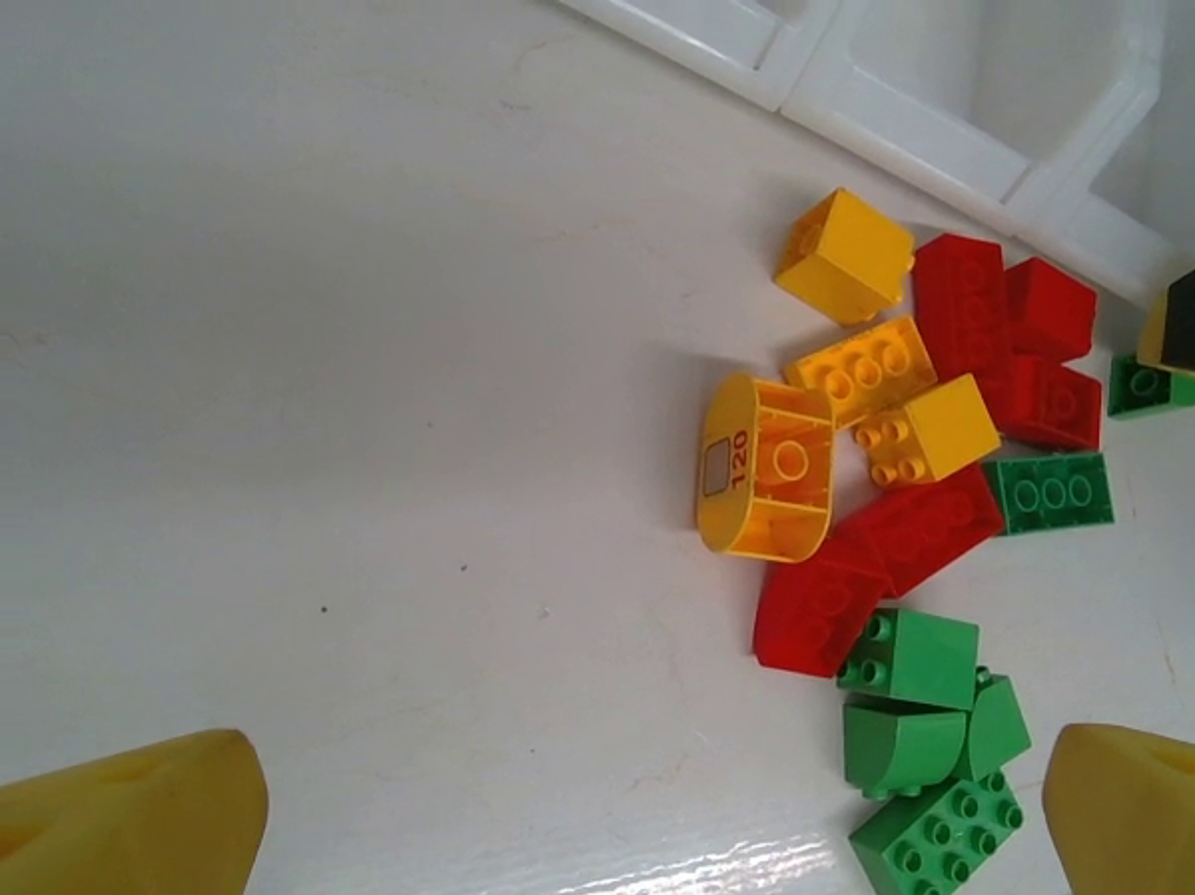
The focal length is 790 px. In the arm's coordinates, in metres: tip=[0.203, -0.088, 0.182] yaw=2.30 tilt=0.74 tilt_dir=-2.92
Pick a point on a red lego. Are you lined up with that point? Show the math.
Red lego: pixel (1048, 303)
Spot straight below the gripper: (438, 681)
Gap right in the picture ≈ 0.242 m
Gap up in the picture ≈ 0.147 m
Picture right, in the arm's axes = (cos(yaw), sin(yaw)) = (cos(2.30), sin(2.30)) = (-0.666, 0.746)
Picture up, in the arm's axes = (-sin(yaw), cos(yaw)) = (-0.746, -0.666)
Move = gap right × picture right + gap up × picture up = 0.242 × (-0.666, 0.746) + 0.147 × (-0.746, -0.666) = (-0.271, 0.083) m
Goal = tip + move = (0.203, -0.088) + (-0.271, 0.083) = (-0.068, -0.005) m
Distance to move = √((-0.271)² + 0.083²) = 0.283 m
Lined up (within 0.02 m)? 0.283 ≥ 0.02, so no
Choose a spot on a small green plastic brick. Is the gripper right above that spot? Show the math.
Small green plastic brick: pixel (920, 848)
Spot straight below the gripper: (438, 681)
Gap right in the picture ≈ 0.170 m
Gap up in the picture ≈ -0.066 m
Picture right, in the arm's axes = (cos(yaw), sin(yaw)) = (cos(2.30), sin(2.30)) = (-0.666, 0.746)
Picture up, in the arm's axes = (-sin(yaw), cos(yaw)) = (-0.746, -0.666)
Move = gap right × picture right + gap up × picture up = 0.170 × (-0.666, 0.746) + (-0.066) × (-0.746, -0.666) = (-0.064, 0.171) m
Goal = tip + move = (0.203, -0.088) + (-0.064, 0.171) = (0.139, 0.083) m
Distance to move = √((-0.064)² + 0.171²) = 0.183 m
Lined up (within 0.02 m)? 0.183 ≥ 0.02, so no
